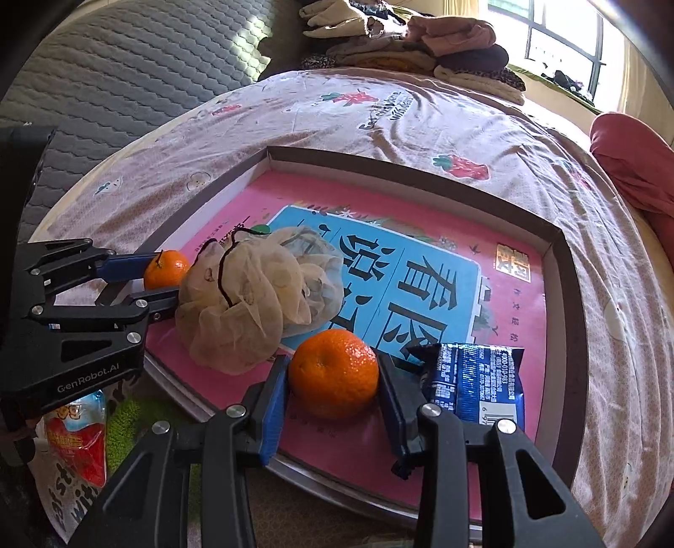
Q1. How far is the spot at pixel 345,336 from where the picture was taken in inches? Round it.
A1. about 4 inches

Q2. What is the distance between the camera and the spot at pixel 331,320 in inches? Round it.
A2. about 6 inches

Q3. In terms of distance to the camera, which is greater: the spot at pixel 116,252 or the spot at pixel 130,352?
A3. the spot at pixel 116,252

